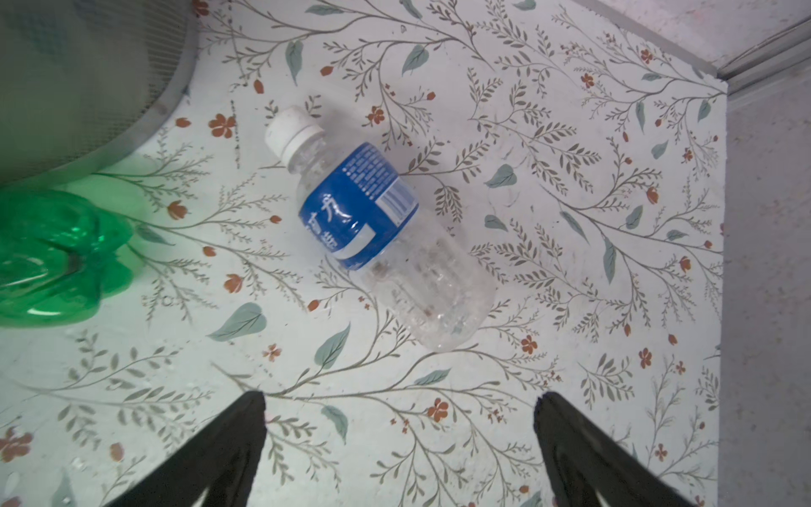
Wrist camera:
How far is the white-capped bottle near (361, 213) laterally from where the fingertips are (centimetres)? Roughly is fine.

Left by 2 centimetres.

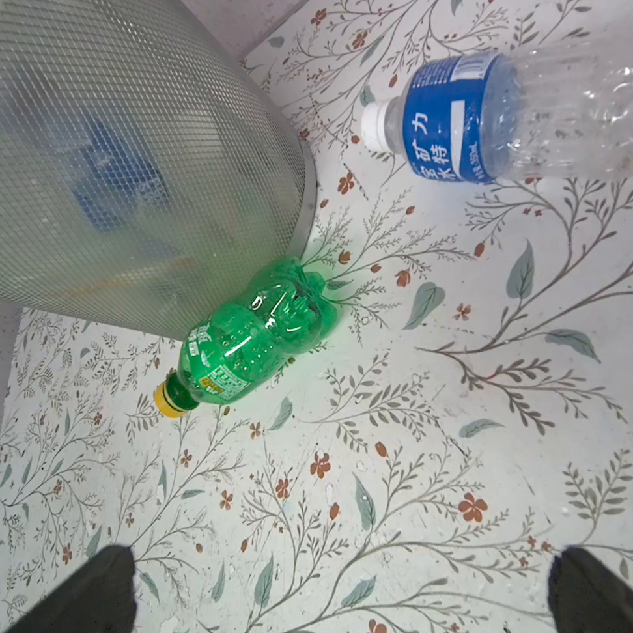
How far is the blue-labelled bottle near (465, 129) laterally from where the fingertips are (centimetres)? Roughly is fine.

Right by 6 centimetres.

